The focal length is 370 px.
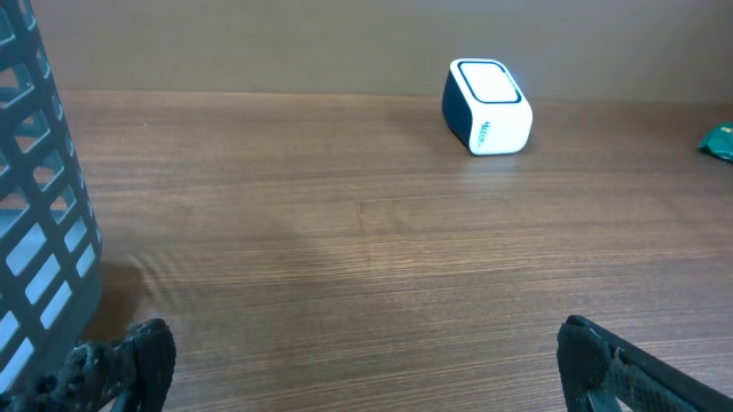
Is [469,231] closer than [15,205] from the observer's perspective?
No

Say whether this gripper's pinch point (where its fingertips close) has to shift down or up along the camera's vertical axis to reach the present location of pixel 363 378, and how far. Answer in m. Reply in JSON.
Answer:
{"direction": "down", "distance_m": 0.078}

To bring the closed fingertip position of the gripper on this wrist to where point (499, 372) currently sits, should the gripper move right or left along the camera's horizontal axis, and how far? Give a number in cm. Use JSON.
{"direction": "right", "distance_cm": 9.1}

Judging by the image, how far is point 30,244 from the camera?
17.8cm

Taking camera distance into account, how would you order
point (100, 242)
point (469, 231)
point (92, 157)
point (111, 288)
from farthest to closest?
point (92, 157) → point (469, 231) → point (111, 288) → point (100, 242)

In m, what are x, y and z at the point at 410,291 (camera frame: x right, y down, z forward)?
(0.034, 0.068, 0.302)

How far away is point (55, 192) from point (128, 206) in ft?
0.56

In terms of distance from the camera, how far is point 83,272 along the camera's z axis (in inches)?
8.79

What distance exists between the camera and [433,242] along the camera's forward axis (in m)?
0.35

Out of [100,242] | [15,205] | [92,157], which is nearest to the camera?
[15,205]

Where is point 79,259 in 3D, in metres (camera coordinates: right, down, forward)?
(-0.172, 0.031, 0.219)

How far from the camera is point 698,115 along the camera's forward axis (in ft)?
2.25

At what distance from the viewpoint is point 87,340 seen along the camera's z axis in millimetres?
245

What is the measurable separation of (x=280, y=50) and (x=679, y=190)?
57.4 cm

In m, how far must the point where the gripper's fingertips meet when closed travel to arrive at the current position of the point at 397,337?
0.18

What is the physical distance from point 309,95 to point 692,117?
0.69 m

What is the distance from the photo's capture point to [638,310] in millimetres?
308

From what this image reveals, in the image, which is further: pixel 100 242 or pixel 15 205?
pixel 100 242

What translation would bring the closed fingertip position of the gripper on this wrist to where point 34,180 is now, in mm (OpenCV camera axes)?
(-159, -47, 81)

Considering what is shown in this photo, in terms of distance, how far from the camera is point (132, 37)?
1.656 feet

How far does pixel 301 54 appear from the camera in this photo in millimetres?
557

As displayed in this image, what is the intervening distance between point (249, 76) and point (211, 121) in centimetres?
11.5

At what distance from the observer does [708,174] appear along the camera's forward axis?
20.15 inches

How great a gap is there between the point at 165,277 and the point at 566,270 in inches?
13.53

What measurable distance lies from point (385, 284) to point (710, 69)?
2.636ft

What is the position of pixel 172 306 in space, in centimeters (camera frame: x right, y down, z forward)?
(-14.4, 7.3, 27.2)
